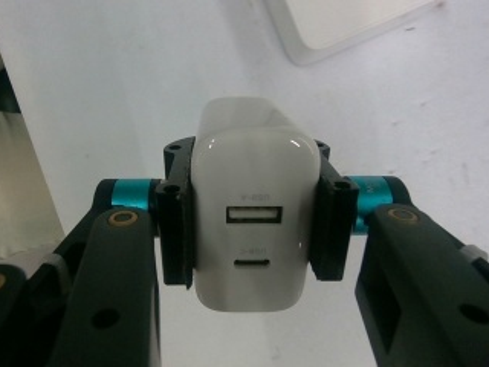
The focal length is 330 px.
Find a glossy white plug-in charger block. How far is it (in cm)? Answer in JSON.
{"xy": [255, 158], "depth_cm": 8.5}
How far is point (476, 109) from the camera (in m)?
0.190
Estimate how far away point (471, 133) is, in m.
0.191
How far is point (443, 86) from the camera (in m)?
0.188
